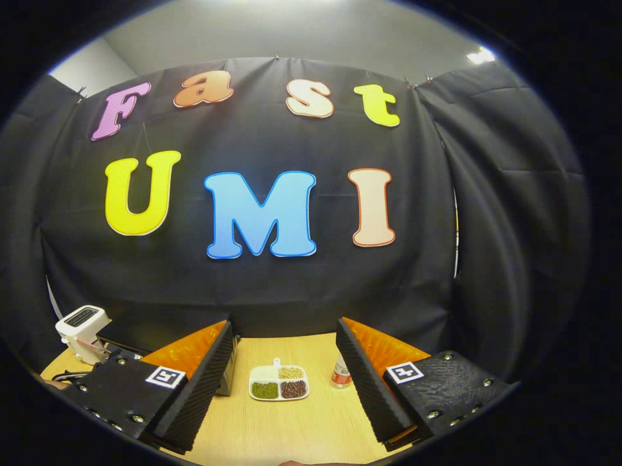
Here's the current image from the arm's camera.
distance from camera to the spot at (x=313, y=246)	636 millimetres
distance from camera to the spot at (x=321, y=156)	633 millimetres
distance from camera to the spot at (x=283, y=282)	627 millimetres
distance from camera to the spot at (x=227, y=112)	553 millimetres
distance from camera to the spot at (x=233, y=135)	563 millimetres
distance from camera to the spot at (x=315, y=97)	634 millimetres
